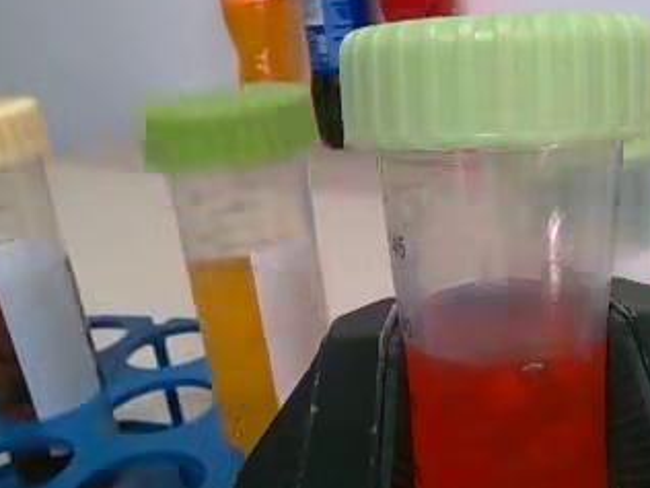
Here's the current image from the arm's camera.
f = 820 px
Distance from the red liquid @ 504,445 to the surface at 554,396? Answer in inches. around 0.3 inches
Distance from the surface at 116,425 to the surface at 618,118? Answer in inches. around 6.7 inches
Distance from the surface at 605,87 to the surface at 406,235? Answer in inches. around 1.0 inches
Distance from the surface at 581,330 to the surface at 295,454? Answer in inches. around 1.2 inches
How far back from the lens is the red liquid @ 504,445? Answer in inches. around 3.2 inches
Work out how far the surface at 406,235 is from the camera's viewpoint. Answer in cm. around 8.5 centimeters
